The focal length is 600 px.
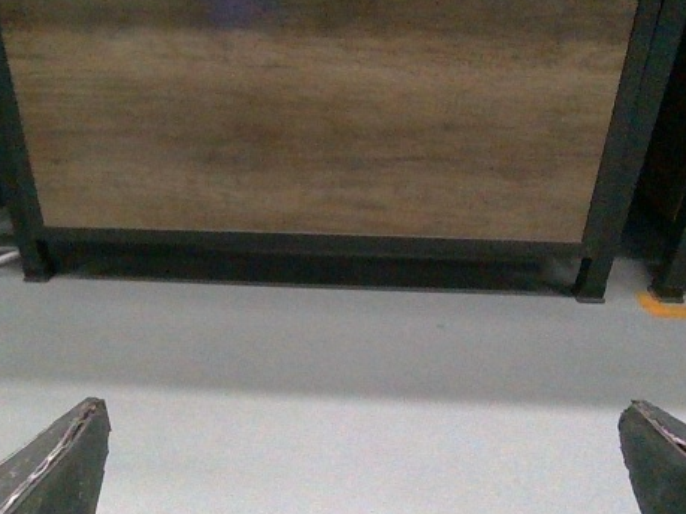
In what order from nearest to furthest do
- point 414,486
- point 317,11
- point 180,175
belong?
point 414,486
point 317,11
point 180,175

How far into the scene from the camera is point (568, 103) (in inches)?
37.35

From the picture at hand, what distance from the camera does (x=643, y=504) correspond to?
0.094 metres

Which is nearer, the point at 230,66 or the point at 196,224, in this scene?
the point at 230,66

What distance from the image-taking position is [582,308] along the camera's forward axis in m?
1.098

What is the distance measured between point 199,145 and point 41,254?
41.8cm

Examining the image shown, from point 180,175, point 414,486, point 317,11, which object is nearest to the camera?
point 414,486

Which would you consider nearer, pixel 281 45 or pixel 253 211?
pixel 281 45

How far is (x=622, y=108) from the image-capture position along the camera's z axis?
952mm

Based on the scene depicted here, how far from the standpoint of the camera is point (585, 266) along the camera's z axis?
110.4cm

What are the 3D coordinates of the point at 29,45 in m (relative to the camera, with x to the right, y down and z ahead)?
(-0.493, -0.332, 0.919)

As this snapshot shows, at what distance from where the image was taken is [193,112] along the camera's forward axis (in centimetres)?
96.4

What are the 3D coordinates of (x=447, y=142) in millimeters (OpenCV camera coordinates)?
(167, -183, 980)

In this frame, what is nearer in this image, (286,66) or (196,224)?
(286,66)

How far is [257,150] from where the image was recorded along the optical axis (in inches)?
39.09

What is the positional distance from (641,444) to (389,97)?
89.6 cm

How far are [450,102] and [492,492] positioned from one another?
1.888 ft

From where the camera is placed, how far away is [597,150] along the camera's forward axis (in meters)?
0.983

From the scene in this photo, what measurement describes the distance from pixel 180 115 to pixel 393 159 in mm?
356

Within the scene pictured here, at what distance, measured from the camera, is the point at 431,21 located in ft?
2.931

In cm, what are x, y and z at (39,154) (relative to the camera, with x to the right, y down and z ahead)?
(-52.5, -17.7, 100.7)

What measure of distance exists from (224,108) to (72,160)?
29.1cm

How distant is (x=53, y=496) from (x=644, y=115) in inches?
41.31
